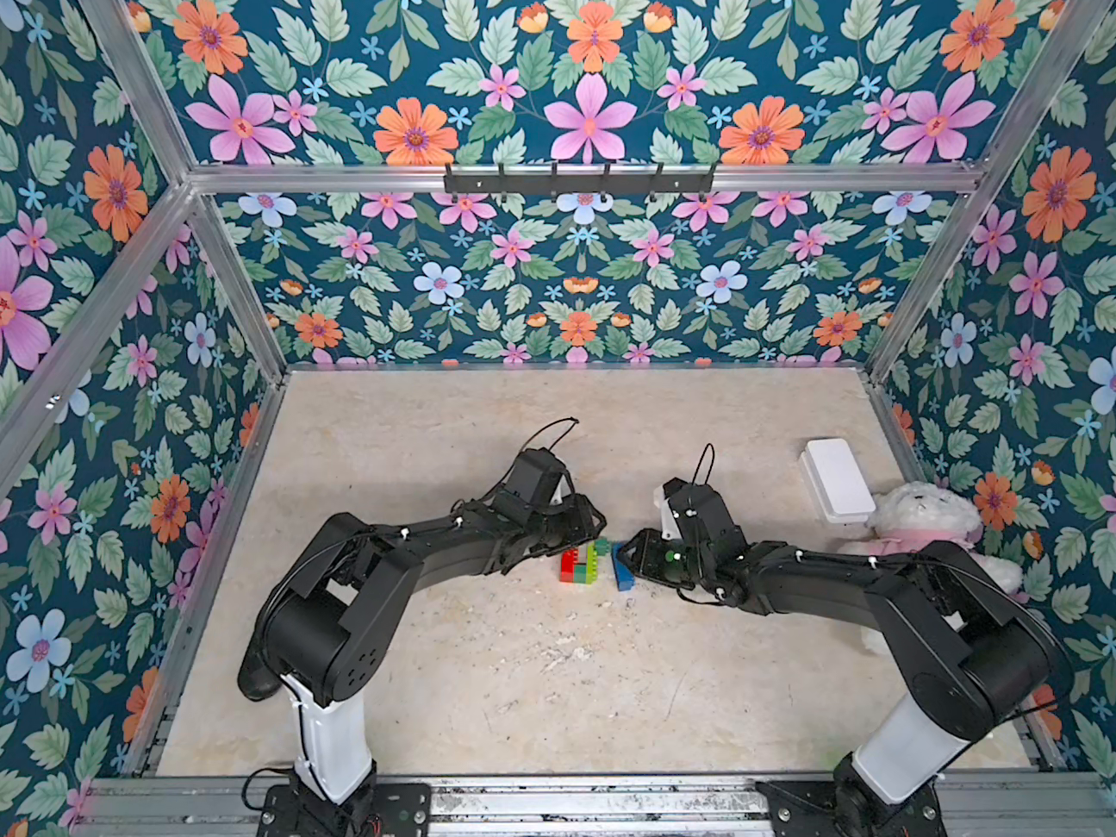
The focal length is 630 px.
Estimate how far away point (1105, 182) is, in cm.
77.2
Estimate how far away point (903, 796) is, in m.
0.621
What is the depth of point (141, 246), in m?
0.832
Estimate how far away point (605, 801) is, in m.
0.766
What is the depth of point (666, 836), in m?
0.740
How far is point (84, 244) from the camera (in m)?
0.772
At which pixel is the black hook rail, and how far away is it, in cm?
(453, 184), 92.9 cm
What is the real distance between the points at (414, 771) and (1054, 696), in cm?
85.8
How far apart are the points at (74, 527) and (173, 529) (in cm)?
19.3
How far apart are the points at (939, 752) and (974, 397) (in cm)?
66.1
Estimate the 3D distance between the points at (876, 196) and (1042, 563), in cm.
58.8
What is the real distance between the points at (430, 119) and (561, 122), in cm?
18.5
